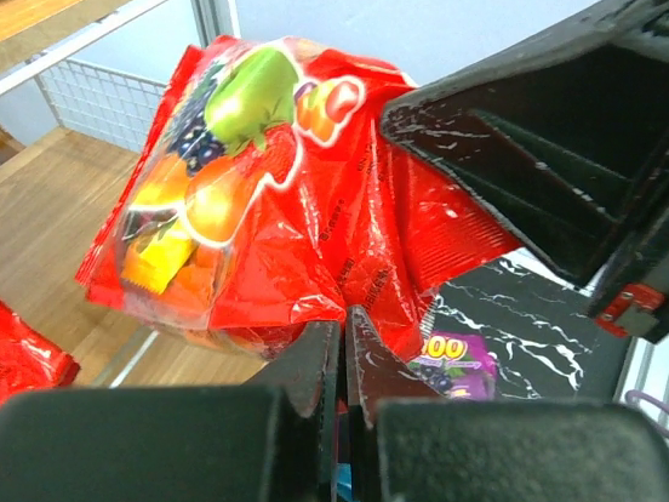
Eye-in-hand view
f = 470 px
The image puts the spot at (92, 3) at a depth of 0.175 meters.
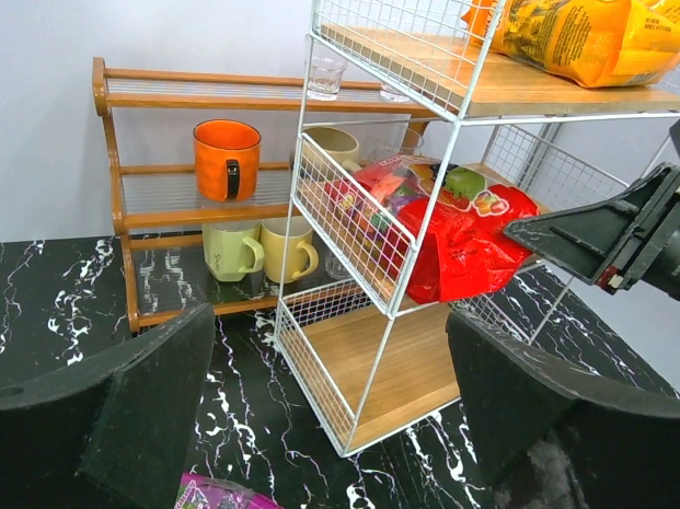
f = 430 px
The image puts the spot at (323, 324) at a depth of 0.636 meters.
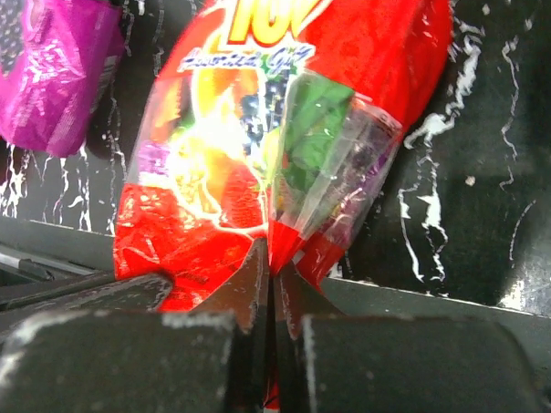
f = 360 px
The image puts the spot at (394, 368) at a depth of 0.031 meters.
